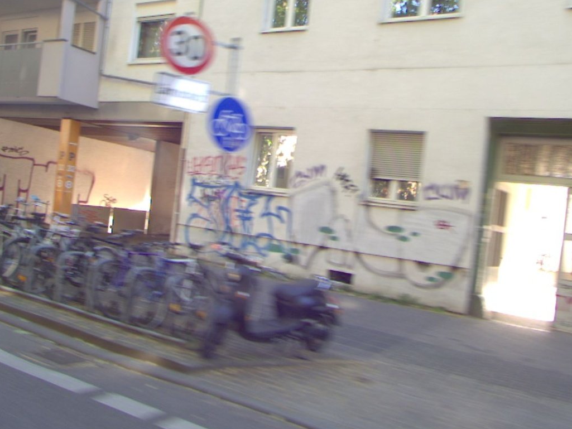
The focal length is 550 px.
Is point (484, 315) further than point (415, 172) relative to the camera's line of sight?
No

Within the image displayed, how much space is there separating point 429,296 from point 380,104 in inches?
143

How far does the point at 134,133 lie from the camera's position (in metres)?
17.0

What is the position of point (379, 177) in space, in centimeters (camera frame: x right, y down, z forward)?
(182, -69, 1087)

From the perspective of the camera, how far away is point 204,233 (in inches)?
503

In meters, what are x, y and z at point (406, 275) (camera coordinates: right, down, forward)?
(2.25, 1.11, 10.40)

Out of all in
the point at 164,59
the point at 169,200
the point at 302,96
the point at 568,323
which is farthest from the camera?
the point at 169,200

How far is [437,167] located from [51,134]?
48.7ft

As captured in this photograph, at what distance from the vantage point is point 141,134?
17.0 meters

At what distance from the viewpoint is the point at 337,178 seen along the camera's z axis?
36.5ft

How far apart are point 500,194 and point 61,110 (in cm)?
1207

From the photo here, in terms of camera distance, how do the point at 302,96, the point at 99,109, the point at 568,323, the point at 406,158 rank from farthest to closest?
the point at 99,109, the point at 302,96, the point at 406,158, the point at 568,323

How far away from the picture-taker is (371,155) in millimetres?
10992

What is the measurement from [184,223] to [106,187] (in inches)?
410

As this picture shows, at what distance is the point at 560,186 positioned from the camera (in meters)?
9.77

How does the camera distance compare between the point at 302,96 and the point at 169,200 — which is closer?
the point at 302,96

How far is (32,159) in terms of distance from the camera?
1909cm

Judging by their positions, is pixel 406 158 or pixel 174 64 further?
pixel 406 158

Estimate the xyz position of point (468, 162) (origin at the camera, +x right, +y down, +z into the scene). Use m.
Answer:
(3.25, -0.89, 9.92)

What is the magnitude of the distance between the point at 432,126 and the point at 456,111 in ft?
1.59

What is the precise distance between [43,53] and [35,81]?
28.4 inches

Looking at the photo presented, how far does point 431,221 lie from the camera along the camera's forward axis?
33.4ft

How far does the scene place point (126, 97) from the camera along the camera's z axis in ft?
47.4
